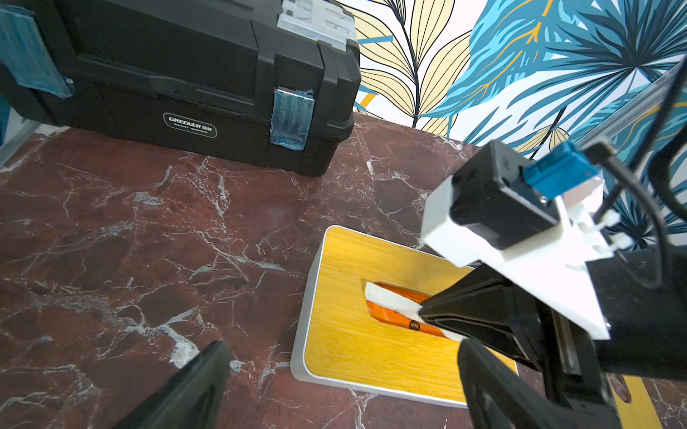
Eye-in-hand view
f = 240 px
Input: how far apart the toolbox near (168, 74) and the point at (266, 57)
Tell me briefly.
Output: approx 10.8 centimetres
Input: Distance from the point at (592, 390) to the point at (517, 392)? Tell me briefly.
Output: The distance is about 7.2 centimetres.
Input: Is it the point at (370, 354) or the point at (266, 57) that's closer to the camera? Tell me briefly.
Output: I'd say the point at (370, 354).
